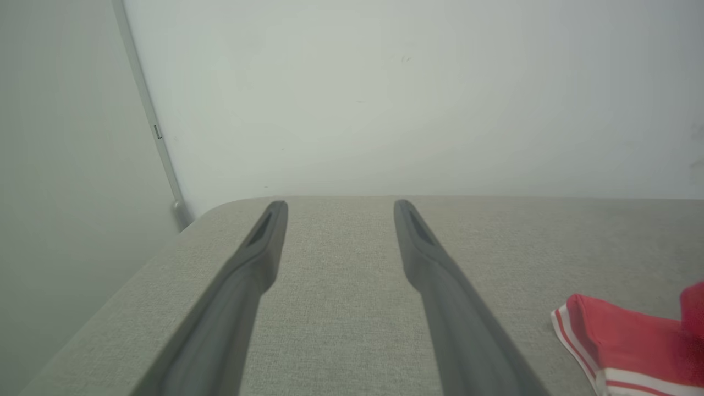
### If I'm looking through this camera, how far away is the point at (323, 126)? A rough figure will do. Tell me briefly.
Depth: 683mm.

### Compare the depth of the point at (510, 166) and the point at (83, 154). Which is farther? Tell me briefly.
The point at (510, 166) is the more distant one.

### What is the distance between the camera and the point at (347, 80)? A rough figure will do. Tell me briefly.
The camera is 631mm from the point at (347, 80).

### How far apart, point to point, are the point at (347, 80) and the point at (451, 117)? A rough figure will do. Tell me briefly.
Just about 259mm.

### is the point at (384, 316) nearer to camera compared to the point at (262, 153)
yes

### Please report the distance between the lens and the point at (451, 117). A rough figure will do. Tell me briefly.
It's roughly 641mm from the lens.

